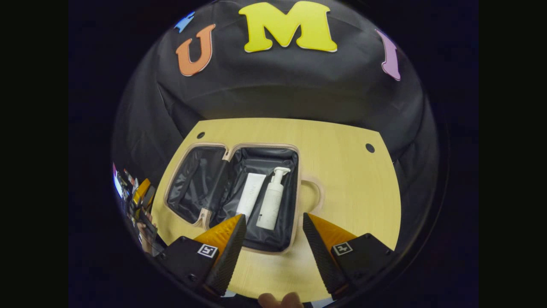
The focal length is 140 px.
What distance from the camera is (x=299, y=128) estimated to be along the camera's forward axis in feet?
1.943

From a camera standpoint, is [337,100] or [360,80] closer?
[360,80]

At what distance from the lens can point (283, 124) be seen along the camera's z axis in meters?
0.622

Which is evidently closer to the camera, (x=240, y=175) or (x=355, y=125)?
(x=240, y=175)

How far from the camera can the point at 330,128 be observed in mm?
584

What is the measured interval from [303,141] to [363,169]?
27.2cm

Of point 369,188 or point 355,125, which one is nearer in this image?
point 369,188

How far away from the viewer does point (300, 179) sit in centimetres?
32.5

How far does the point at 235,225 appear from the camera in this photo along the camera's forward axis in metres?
0.114

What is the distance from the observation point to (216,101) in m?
0.564

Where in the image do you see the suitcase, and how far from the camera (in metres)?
[233, 188], 0.388 metres

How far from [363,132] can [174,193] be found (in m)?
0.876

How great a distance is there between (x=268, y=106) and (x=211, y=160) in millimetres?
374

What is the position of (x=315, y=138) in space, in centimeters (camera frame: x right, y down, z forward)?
(17.3, -8.5, 54.0)

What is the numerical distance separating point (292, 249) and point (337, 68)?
70.4 cm

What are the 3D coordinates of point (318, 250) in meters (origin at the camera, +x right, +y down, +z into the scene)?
(0.036, 0.087, 0.079)

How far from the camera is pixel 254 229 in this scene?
11.64 inches

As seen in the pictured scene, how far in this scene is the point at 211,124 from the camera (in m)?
0.693
